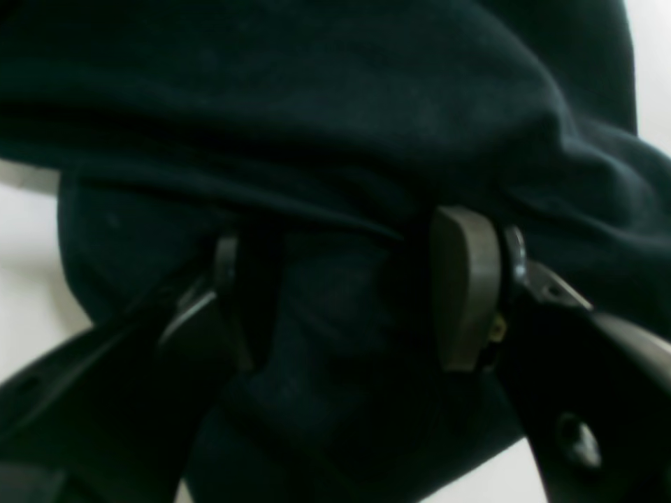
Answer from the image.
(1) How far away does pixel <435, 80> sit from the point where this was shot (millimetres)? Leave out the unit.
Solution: 112
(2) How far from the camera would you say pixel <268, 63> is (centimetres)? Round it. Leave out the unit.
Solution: 11
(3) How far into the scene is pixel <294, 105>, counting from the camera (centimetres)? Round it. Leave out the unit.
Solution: 11
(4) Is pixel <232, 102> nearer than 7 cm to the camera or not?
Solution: no
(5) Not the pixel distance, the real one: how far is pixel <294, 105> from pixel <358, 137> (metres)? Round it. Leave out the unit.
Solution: 0.02
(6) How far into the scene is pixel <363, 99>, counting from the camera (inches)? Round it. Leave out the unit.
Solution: 5
